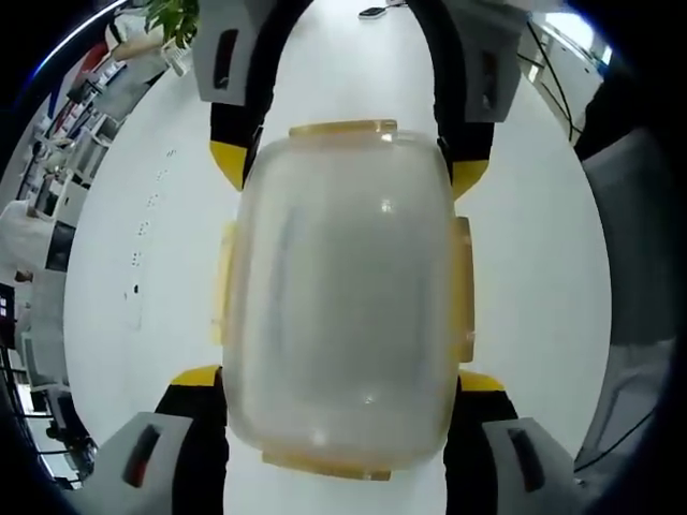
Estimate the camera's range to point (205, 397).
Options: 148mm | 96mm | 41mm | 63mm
63mm
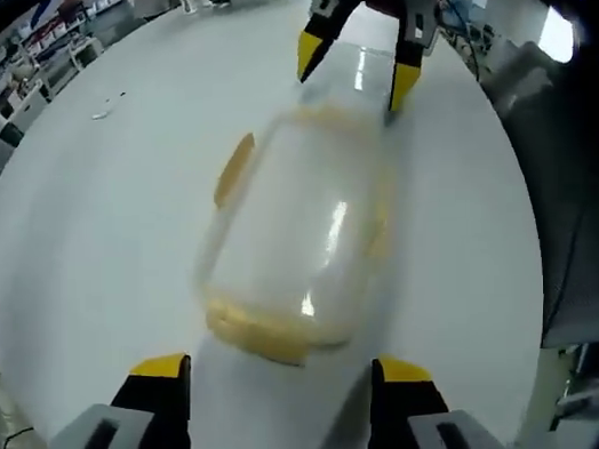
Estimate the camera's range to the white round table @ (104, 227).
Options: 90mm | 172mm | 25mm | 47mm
172mm
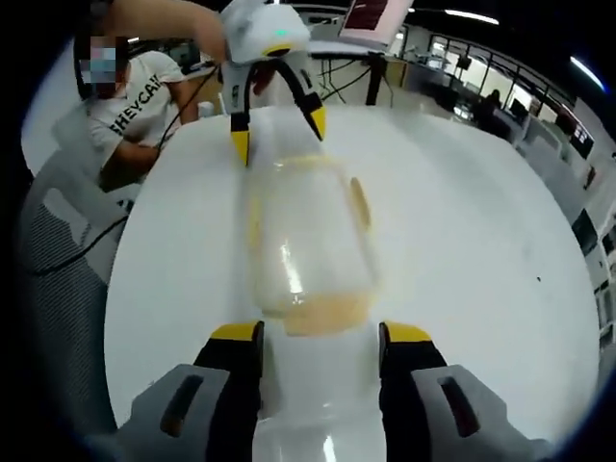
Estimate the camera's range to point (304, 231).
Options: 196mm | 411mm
196mm
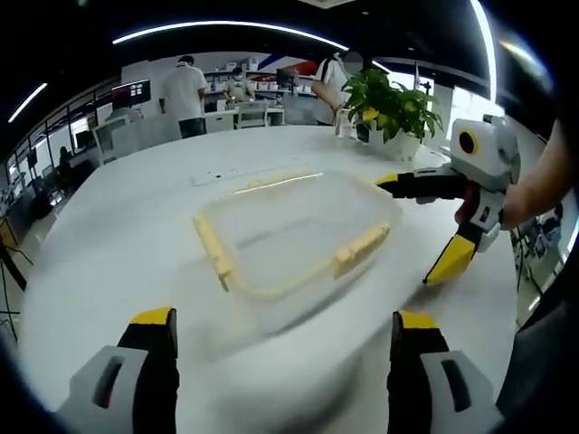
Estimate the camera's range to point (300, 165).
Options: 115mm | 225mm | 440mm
440mm
